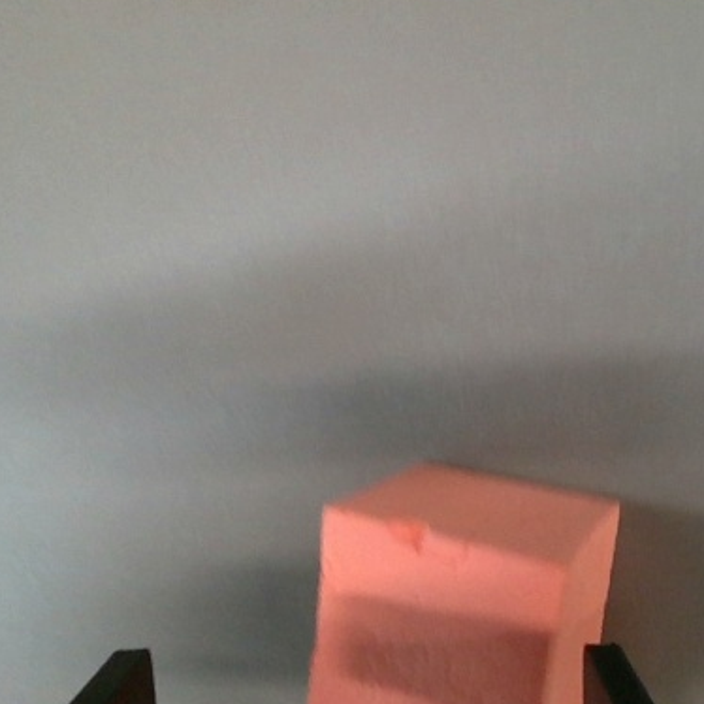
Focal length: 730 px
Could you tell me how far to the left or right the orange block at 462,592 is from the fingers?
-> Right 2.0 cm
